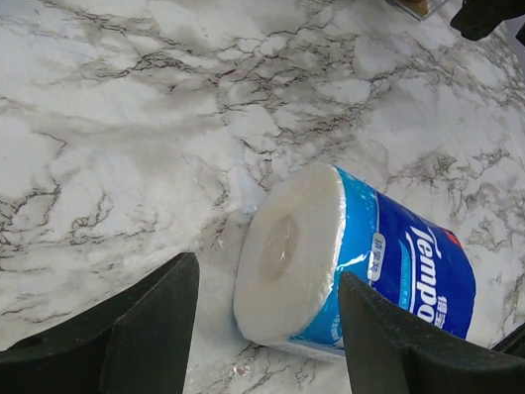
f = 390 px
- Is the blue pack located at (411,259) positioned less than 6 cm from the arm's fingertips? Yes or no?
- No.
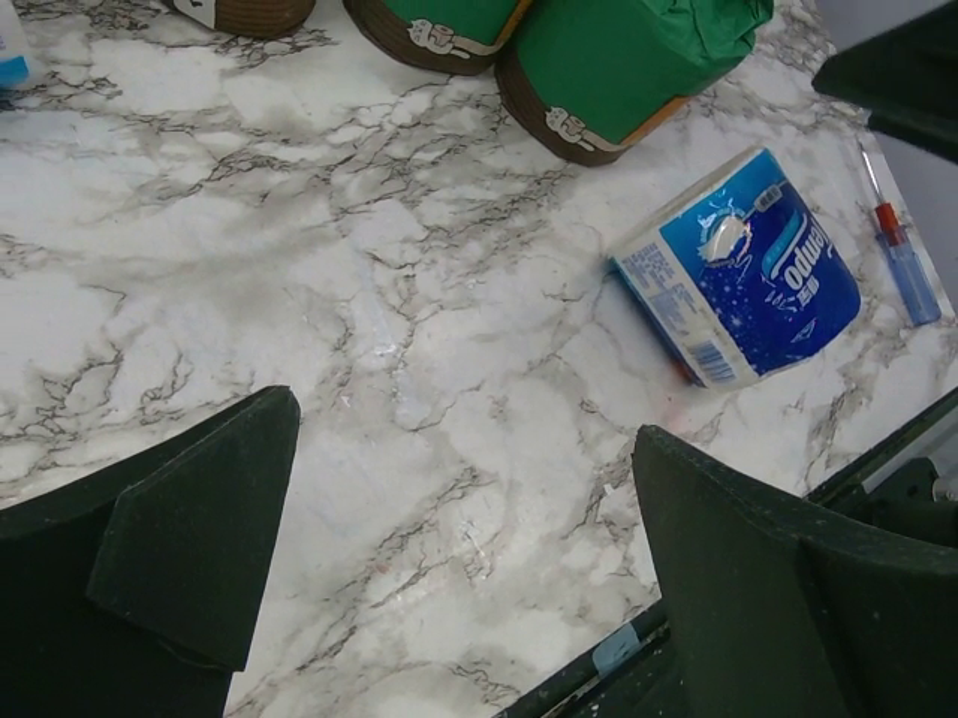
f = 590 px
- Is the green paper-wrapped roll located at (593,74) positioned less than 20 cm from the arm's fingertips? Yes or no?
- No.
